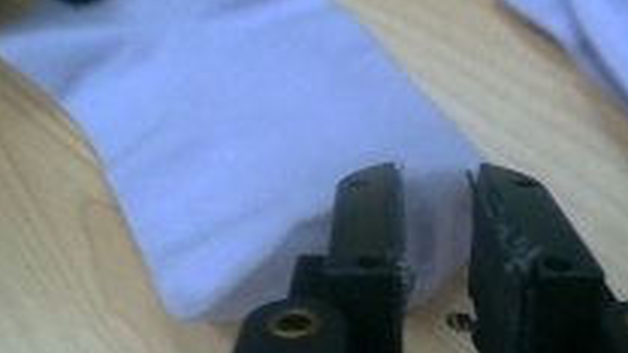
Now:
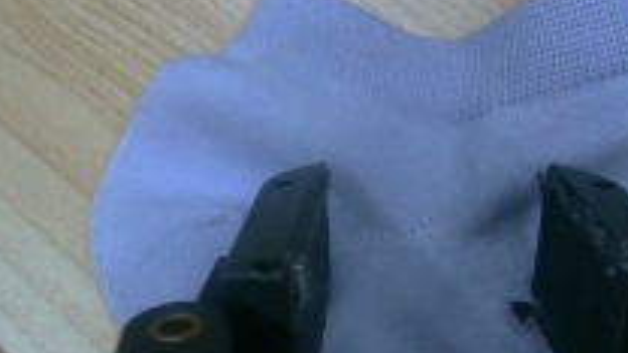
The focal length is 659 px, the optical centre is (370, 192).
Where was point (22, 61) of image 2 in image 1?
out of view
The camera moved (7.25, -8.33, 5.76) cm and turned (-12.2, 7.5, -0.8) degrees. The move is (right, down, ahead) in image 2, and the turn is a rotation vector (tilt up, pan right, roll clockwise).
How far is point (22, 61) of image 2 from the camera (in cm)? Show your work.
Match in image 1: out of view, so can't triangulate
Estimated depth ≈ 12.4 cm
